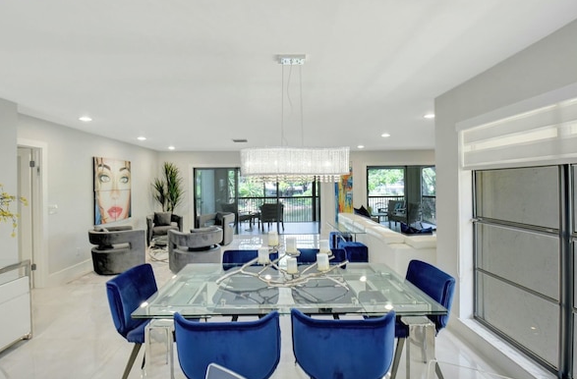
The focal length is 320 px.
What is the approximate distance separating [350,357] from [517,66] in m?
2.28

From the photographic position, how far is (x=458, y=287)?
3.05 m

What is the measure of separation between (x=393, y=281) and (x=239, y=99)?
2.34m

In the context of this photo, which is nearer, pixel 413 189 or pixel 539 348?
pixel 539 348

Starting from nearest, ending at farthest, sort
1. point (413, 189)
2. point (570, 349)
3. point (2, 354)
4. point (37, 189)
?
point (570, 349), point (2, 354), point (37, 189), point (413, 189)

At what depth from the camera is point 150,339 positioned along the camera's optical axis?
6.30ft

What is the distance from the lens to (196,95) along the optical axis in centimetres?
321

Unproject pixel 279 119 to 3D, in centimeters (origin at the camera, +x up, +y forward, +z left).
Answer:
(96, 436, 13)

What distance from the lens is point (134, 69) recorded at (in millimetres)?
2469

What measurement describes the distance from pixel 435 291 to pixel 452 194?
1127mm

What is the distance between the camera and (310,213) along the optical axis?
31.2 feet

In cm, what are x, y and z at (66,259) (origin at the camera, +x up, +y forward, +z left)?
(-106, 468, 336)

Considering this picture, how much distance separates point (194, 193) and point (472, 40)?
7.39 metres

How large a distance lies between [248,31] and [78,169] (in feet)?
14.5

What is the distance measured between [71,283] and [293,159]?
3.99 m

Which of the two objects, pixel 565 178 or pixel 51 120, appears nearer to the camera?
pixel 565 178

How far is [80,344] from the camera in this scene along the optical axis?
2843 millimetres

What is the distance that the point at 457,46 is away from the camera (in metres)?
2.16

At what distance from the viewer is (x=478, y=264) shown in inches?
118

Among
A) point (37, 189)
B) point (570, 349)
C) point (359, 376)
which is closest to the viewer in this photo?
point (359, 376)

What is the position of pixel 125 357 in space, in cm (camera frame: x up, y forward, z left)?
(-144, 264, 139)

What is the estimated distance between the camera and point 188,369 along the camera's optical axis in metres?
1.65

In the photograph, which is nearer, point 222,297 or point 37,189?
point 222,297
